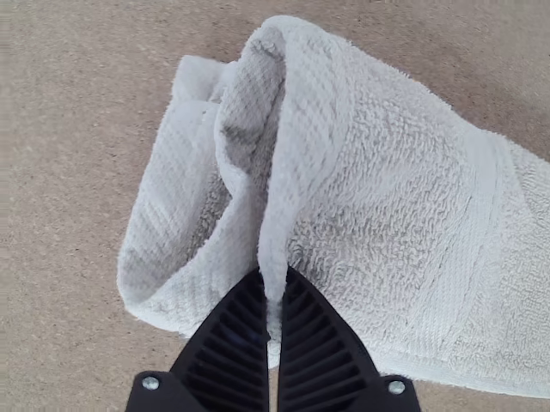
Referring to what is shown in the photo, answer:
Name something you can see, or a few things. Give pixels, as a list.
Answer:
- towel [386, 196]

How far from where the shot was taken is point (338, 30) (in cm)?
18.3

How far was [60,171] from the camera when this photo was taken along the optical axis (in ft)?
0.541

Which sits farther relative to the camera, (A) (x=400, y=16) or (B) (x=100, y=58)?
(A) (x=400, y=16)

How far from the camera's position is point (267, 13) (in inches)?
7.00

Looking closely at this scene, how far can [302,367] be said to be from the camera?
11.0cm

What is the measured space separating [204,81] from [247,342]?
8.5 cm

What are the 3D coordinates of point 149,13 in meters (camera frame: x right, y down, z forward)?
(-0.053, -0.083, 0.169)

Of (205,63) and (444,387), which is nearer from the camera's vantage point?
(205,63)

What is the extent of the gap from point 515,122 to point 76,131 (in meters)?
0.197

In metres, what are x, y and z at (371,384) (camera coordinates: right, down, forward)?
(0.020, 0.036, 0.095)

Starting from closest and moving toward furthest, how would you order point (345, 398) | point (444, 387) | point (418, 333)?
point (345, 398)
point (418, 333)
point (444, 387)

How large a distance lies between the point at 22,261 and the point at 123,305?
47 millimetres

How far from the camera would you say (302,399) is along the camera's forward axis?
101 mm

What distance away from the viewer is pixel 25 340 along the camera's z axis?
0.164 m

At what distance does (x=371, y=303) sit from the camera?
0.168 m

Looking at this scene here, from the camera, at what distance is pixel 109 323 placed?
0.560 feet

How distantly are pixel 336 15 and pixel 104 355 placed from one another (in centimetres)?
17.1
